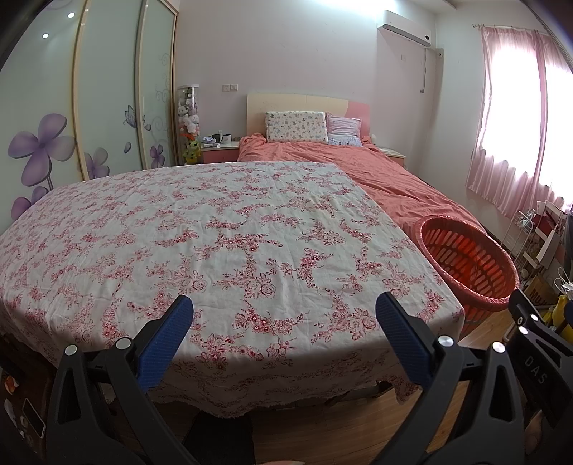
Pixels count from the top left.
Tell me if the spot at [281, 148] is farther away than the spot at [301, 218]. Format: JSON -> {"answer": true}
Tell me the distance from the viewpoint to the worktop located at [215, 229]. Measure in centimeters. No need to be exact. Format: JSON -> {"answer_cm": 33}
how far is the worktop located at [215, 229] from the spot at [301, 218] in real life
Measure in centimeters. No need to be exact. Format: JSON -> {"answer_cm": 14}
How far into the scene is the spot at [306, 125], counting from the camera? Measure in centimeters. No need to be exact. Format: JSON -> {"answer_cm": 218}
Not the pixel distance, the real one: how far is the spot at [281, 148] from the spot at [340, 368]? Measure in centimeters. No need to be exact. Format: JSON -> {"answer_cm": 198}
